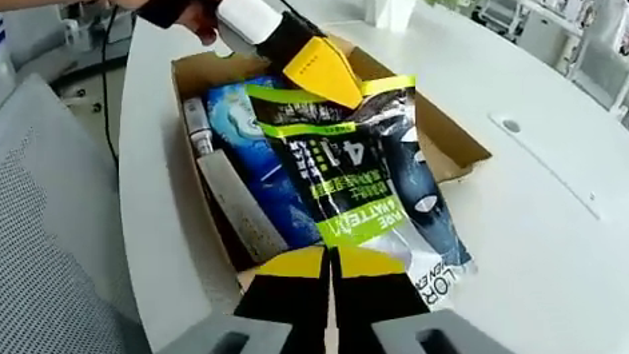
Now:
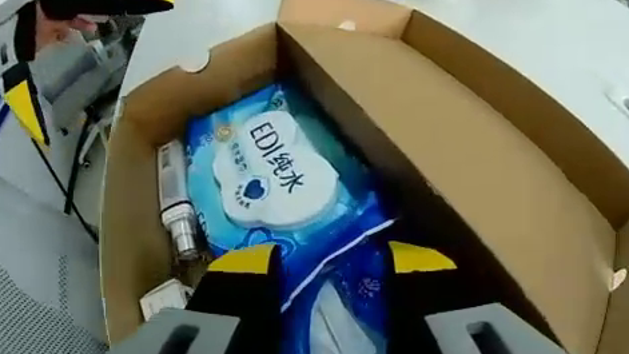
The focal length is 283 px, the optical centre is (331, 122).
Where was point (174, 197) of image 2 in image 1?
[199, 126]
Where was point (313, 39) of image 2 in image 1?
hidden
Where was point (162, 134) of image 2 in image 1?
[189, 91]
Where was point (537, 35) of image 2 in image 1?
[444, 75]
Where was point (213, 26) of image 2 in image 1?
hidden
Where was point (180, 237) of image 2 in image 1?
[204, 147]
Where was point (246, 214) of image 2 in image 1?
[254, 132]
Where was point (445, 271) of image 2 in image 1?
on the gripper
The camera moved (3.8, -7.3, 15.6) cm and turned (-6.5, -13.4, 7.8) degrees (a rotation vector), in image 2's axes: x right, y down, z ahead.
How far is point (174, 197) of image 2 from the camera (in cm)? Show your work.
Match in image 1: (199, 126)
Lens distortion: too large to triangulate
Depth ~ 18.5 cm
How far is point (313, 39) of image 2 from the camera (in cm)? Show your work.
Match in image 1: hidden, so can't triangulate
Depth ~ 20.5 cm
